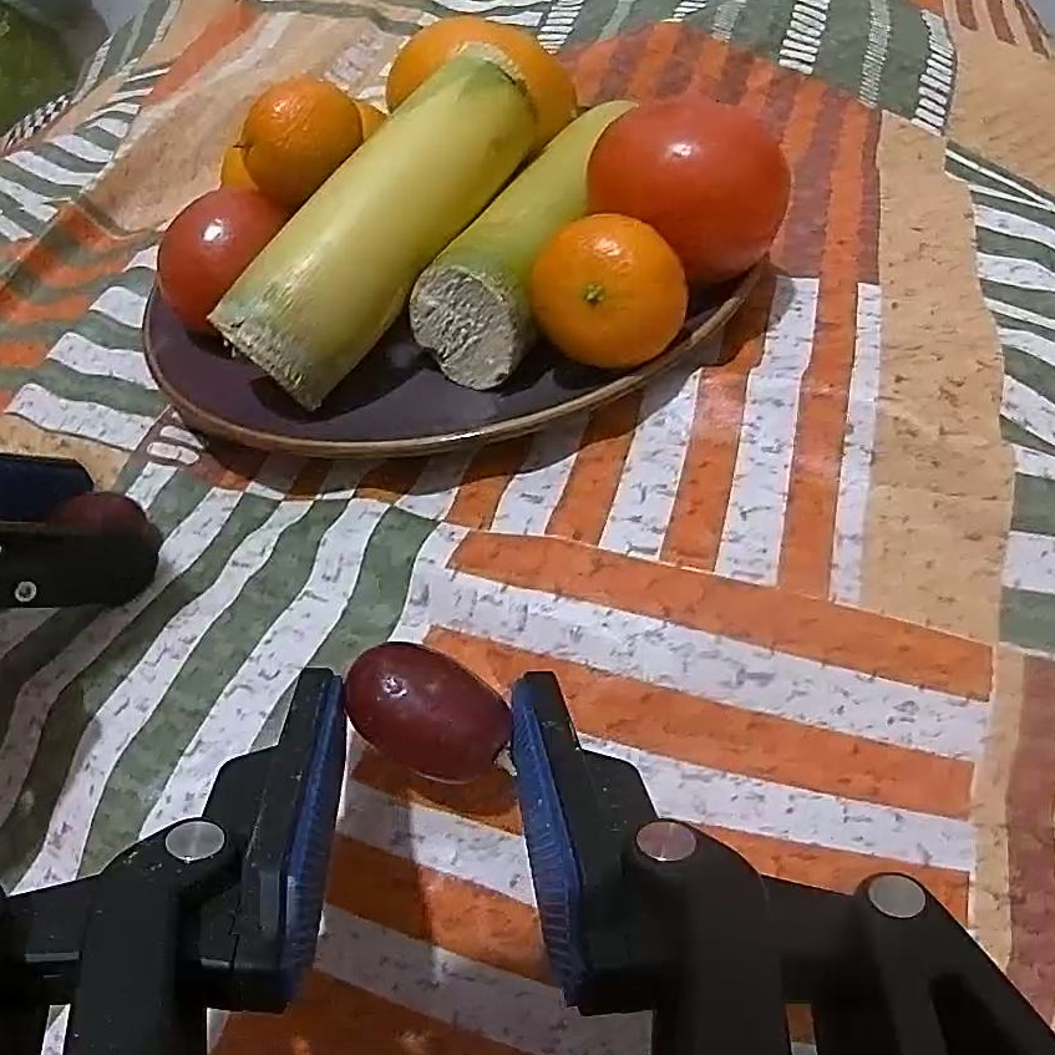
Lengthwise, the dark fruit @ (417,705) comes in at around 3 cm.
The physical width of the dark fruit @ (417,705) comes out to 2 cm.
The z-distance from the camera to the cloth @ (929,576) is 13 cm.
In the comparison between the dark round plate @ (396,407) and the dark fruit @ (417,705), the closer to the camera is the dark fruit.
